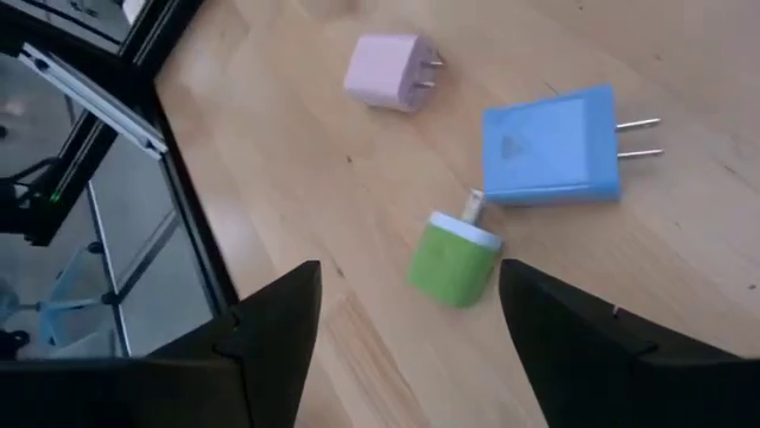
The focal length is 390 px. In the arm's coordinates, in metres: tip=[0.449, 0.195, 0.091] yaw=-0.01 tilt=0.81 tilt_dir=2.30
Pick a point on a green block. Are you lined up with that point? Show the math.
Green block: pixel (455, 257)
Spot straight below the gripper: (518, 284)
Gap right in the picture ~ -0.018 m
Gap up in the picture ~ 0.013 m
Picture right, in the arm's axes = (cos(yaw), sin(yaw)) = (cos(-0.01), sin(-0.01)) = (1.000, -0.010)
Picture up, in the arm's axes = (-sin(yaw), cos(yaw)) = (0.010, 1.000)
Move = gap right * picture right + gap up * picture up = -0.018 * (1.000, -0.010) + 0.013 * (0.010, 1.000) = (-0.018, 0.013) m
Target = tip + move = (0.449, 0.195) + (-0.018, 0.013) = (0.431, 0.208) m
Length of the move = sqrt((-0.018)**2 + 0.013**2) = 0.022 m
Lined up (within 0.02 m)? 0.022 >= 0.02, so no
